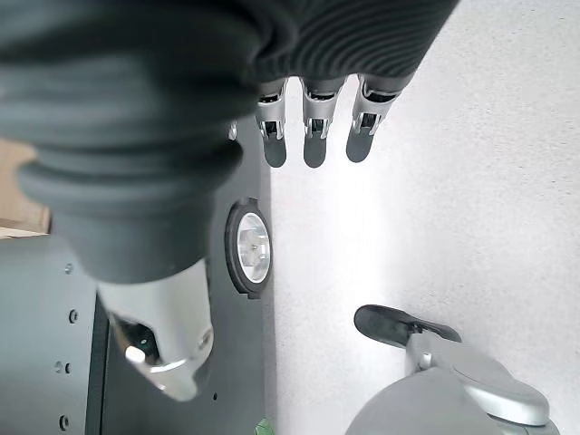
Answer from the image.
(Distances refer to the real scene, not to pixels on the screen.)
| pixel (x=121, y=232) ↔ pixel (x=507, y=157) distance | 70.5 cm. |
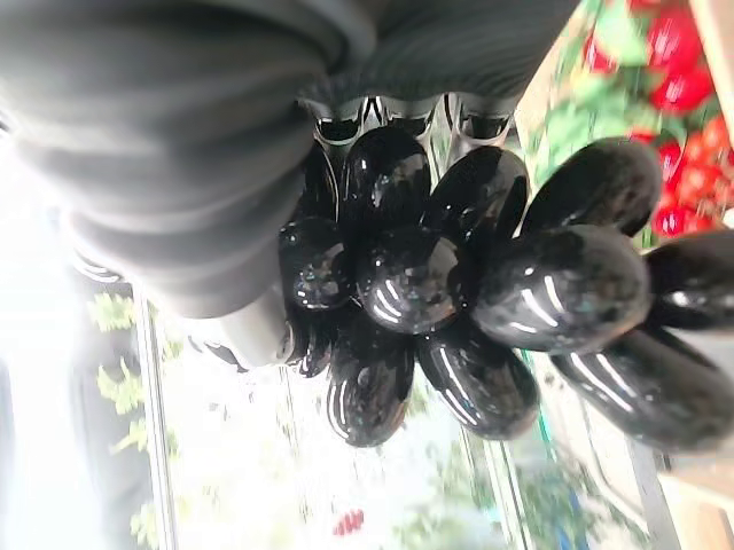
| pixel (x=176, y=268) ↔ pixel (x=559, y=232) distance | 7.2 cm. |
